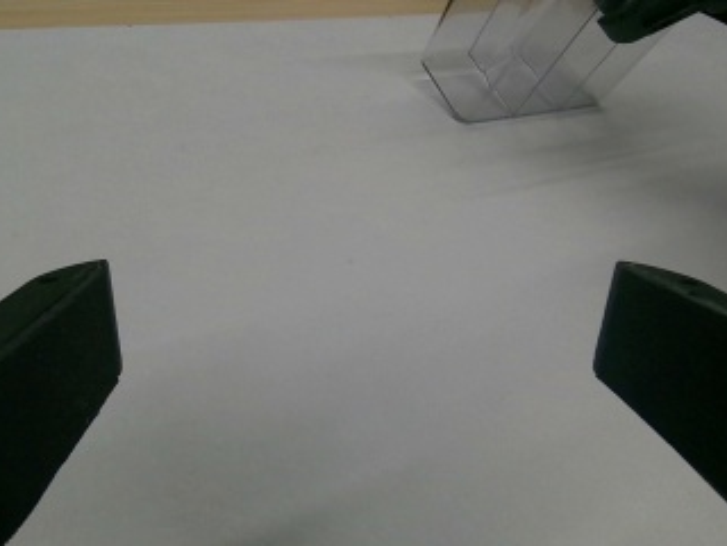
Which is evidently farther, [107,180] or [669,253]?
[669,253]

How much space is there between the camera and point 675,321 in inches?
3.22

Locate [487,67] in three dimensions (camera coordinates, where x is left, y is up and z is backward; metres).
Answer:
(-0.077, 0.130, -0.318)

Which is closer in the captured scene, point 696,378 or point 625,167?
point 696,378

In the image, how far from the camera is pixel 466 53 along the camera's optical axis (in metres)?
0.315

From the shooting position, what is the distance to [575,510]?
0.537ft

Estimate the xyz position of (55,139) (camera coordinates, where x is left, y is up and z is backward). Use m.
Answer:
(0.149, 0.064, -0.226)

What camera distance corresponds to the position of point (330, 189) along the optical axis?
0.244 m

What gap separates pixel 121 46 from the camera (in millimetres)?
293

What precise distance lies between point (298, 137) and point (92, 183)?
10.7 cm

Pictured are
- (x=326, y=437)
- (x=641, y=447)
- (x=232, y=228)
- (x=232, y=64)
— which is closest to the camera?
(x=326, y=437)

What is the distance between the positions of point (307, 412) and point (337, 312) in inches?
1.74

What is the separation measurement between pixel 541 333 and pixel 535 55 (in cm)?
19.3

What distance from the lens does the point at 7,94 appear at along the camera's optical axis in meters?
0.242

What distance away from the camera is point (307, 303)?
7.67 inches

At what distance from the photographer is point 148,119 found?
0.251 meters

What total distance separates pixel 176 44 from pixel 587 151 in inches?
10.64

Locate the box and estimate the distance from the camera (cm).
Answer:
[525, 62], 31.5 cm
